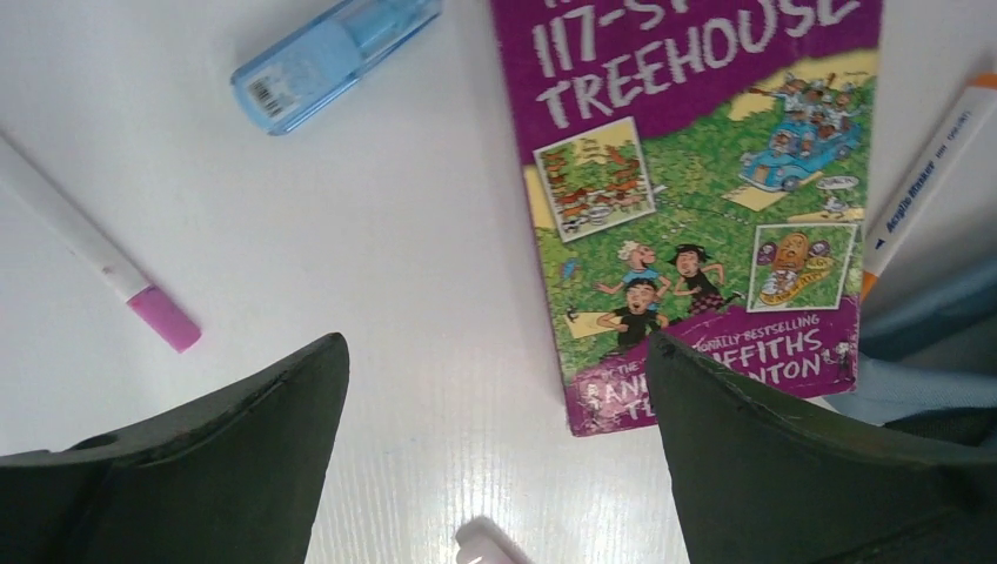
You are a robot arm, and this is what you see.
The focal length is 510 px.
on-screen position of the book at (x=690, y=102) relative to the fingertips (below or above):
above
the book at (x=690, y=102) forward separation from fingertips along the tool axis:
8.8 cm
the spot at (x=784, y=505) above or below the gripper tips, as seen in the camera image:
below
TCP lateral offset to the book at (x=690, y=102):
right by 7.2 cm
